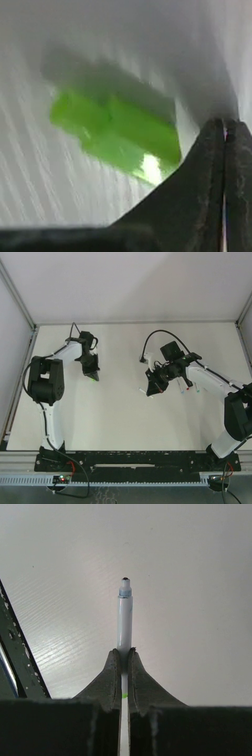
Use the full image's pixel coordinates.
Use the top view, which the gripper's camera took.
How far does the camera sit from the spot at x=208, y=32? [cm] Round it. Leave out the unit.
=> 12
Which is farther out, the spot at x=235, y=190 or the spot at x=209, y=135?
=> spot at x=209, y=135
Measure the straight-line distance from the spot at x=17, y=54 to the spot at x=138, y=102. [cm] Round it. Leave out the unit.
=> 3
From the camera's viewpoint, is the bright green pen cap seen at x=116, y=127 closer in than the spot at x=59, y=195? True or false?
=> true
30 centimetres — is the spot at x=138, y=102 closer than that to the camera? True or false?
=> true
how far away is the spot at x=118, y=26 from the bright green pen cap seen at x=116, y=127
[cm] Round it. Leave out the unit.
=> 3
